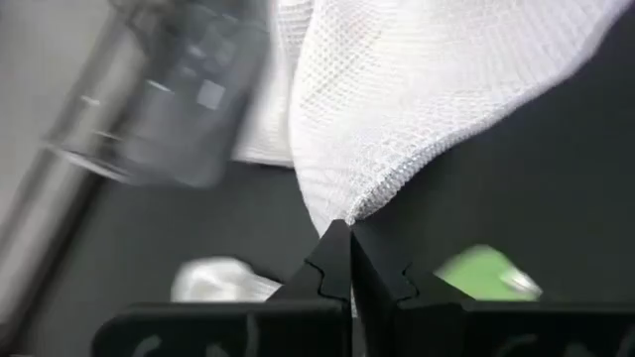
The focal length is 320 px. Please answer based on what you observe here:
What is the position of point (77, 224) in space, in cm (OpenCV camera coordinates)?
(-31.3, 5.6, 41.1)

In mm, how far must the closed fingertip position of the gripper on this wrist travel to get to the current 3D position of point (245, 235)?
283

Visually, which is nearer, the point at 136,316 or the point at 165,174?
the point at 136,316

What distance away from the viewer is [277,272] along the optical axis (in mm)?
359

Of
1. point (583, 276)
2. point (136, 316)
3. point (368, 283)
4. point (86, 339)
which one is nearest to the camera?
point (136, 316)

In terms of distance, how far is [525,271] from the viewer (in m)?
0.32

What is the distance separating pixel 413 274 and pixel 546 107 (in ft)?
1.20

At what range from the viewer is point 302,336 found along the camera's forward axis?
36 mm

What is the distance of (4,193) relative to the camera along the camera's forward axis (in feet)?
1.34

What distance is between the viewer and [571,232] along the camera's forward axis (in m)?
0.32

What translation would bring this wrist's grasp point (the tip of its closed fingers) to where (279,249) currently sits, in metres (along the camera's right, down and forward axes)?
(-0.056, 0.058, 0.253)

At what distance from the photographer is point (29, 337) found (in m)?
0.39

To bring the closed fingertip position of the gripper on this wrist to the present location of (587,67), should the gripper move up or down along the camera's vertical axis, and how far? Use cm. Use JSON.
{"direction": "up", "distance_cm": 14.1}

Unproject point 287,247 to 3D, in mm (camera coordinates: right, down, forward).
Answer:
(-37, 74, 361)

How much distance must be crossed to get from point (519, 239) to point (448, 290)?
318mm

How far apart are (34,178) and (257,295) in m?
0.35

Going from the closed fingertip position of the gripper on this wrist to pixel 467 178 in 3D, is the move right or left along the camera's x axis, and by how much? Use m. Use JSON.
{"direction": "right", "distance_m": 0.148}

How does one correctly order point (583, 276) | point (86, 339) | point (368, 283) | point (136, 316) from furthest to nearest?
1. point (86, 339)
2. point (583, 276)
3. point (368, 283)
4. point (136, 316)

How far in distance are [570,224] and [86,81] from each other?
0.61m

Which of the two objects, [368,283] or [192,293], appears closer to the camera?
[368,283]

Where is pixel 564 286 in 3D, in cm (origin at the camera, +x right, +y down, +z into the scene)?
(23.8, 10.2, 31.0)

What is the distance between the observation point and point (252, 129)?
0.39 m

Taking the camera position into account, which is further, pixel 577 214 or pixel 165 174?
pixel 165 174

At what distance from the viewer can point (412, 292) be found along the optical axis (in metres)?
0.06

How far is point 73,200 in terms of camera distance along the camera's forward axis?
1.344ft

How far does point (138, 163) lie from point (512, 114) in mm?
450

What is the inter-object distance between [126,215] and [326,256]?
16.01 inches
